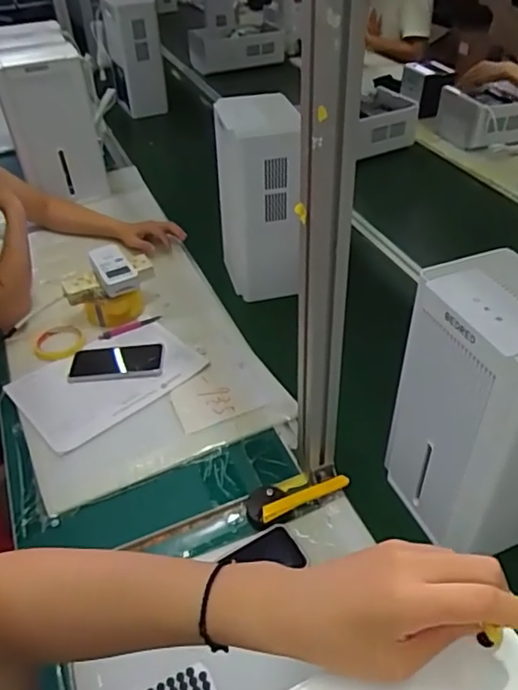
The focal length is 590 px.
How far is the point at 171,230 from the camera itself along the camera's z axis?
138.0cm

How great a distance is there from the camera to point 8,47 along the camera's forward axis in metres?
1.485

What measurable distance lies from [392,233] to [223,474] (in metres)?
0.913

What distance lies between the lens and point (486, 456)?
650 mm

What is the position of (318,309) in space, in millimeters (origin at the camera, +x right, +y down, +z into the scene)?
(72, -43, 707)

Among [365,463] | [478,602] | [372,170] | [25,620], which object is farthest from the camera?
[372,170]

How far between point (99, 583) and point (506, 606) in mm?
247

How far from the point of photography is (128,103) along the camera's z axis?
2.182 metres

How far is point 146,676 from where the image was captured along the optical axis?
668mm

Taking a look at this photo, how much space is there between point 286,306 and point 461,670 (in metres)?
0.934

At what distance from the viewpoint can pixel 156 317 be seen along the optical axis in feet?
3.793

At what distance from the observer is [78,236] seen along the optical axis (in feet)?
4.668

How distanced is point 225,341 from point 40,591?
2.474 ft

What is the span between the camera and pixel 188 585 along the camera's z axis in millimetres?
379

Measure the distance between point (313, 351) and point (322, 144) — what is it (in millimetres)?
300

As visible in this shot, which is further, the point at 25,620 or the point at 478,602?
the point at 25,620

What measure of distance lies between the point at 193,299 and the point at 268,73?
163.3 cm

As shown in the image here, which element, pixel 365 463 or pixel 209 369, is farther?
pixel 365 463

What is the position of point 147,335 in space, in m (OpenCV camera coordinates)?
(-0.210, -0.018, 1.115)

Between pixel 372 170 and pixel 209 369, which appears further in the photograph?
pixel 372 170

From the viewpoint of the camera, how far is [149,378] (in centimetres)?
102.9

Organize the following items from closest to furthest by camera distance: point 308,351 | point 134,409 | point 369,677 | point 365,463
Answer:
point 369,677 → point 308,351 → point 134,409 → point 365,463

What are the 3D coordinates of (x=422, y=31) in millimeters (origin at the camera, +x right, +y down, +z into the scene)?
(720, -1383, 2525)
